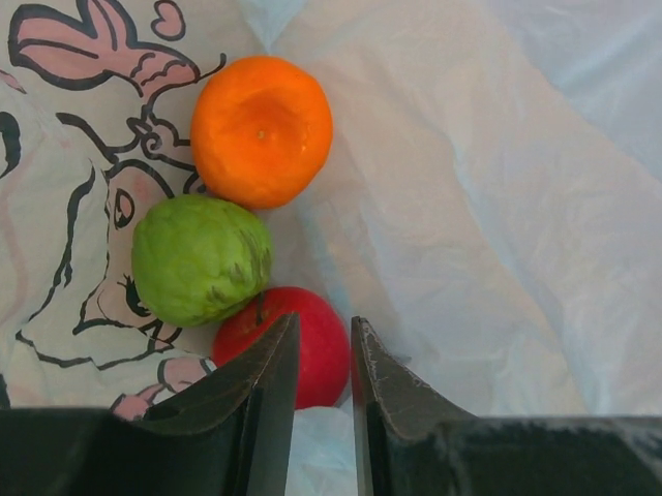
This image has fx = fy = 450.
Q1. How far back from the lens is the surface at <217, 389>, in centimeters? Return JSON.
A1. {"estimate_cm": 8.8}

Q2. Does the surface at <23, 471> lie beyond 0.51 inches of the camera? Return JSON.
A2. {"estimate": true}

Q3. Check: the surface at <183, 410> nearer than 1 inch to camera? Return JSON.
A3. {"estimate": false}

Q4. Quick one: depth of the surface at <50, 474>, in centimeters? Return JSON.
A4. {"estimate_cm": 3.1}

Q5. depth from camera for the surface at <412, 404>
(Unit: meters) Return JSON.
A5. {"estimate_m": 0.079}

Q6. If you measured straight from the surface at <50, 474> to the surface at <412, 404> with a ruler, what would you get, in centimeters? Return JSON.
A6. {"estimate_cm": 6.0}

